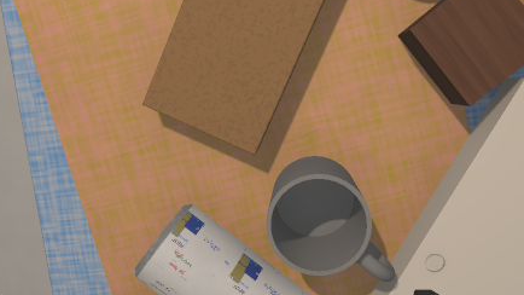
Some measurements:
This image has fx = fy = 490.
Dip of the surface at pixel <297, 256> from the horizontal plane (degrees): 90 degrees
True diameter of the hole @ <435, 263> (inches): 0.5 inches
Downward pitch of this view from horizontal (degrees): 82 degrees
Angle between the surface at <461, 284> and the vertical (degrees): 90 degrees
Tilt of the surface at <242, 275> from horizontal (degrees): 47 degrees
